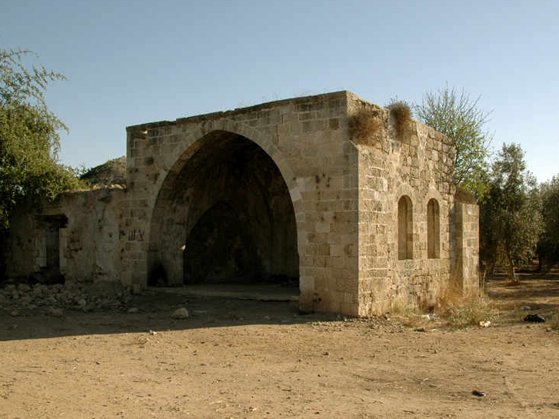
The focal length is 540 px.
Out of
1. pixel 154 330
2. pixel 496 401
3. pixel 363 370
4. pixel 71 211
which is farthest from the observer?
pixel 71 211

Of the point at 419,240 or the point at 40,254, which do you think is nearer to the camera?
the point at 419,240

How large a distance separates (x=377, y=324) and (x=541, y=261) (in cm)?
1843

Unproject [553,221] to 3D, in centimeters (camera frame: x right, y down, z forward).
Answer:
(856, 36, 1673)

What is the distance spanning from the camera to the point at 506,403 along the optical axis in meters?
4.76

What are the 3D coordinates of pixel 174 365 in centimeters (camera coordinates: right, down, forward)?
(-120, 179, 623)

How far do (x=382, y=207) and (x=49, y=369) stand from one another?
18.7 feet

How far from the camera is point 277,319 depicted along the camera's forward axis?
8.91 meters

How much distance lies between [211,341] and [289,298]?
2.38 meters

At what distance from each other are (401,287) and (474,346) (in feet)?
8.61

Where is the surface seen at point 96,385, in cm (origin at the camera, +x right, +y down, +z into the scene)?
(-179, 173, 536)

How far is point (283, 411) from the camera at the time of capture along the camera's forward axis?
4.54 meters

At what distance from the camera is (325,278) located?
29.6 ft

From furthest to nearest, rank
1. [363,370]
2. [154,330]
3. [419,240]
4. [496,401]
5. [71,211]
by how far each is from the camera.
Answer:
1. [71,211]
2. [419,240]
3. [154,330]
4. [363,370]
5. [496,401]

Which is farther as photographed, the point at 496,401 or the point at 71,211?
the point at 71,211

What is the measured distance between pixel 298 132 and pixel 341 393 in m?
5.24

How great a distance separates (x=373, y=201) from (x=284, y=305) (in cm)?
248

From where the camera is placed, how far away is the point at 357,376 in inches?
226

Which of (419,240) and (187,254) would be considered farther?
(187,254)

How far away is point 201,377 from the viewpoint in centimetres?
570

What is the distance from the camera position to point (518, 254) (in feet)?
58.4

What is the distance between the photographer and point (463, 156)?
18.6m

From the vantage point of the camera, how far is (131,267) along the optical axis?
11724 mm
